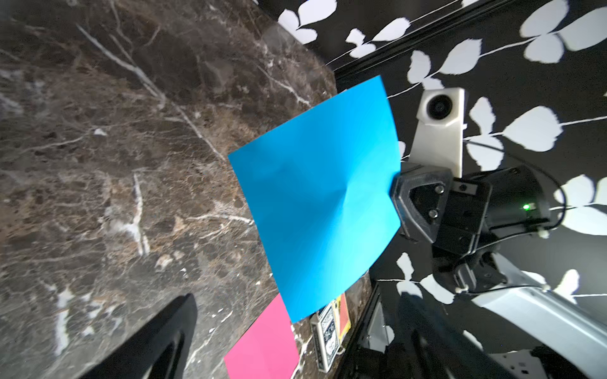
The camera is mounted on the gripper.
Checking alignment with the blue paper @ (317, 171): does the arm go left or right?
right

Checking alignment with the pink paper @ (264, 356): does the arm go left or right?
left

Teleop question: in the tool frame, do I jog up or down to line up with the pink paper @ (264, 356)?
down

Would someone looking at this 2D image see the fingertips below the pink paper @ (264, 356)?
no

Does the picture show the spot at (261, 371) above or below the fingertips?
below

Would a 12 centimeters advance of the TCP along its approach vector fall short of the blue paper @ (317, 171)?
no

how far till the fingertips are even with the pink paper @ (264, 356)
approx. 0.098 meters

